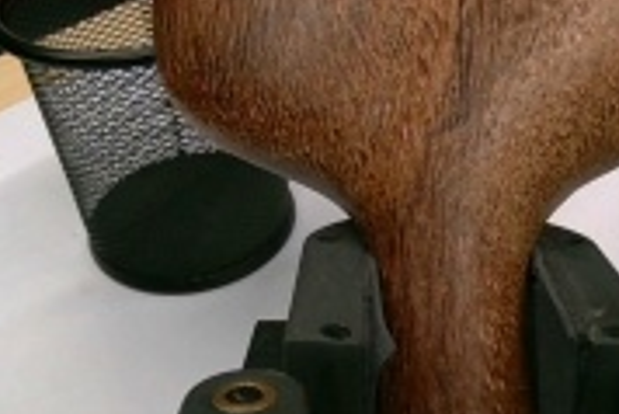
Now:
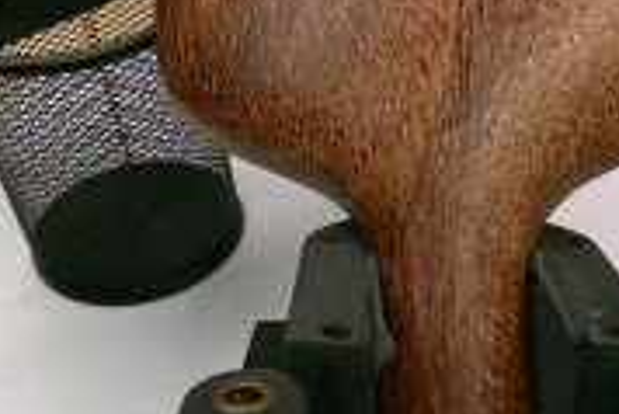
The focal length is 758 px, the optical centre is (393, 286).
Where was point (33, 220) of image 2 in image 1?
[91, 208]
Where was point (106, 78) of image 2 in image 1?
hidden
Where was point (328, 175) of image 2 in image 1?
on the gripper
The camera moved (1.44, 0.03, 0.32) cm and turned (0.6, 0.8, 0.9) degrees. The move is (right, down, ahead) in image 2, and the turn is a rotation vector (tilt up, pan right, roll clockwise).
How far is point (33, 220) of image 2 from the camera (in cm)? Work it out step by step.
Match in image 1: (91, 208)
Lens distortion: small
Corrected for the turn = (91, 208) rotated by (-0.6, -0.8, -0.9) degrees = (78, 220)
Disparity in x = 78 - 33 = 45 px
Pixels from centre = 78 - 393 = -315 px
Depth = (focal length · move right - pixels from centre · move ahead) / disparity = (758 · 1.44 - (-315) · 0.32) / 45 = (1091.52 - (-100.8)) / 45 = 1192.32 / 45 = 26.5 cm
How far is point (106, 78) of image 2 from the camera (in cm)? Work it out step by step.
Match in image 1: hidden, so can't triangulate
Estimated depth ≈ 21.8 cm
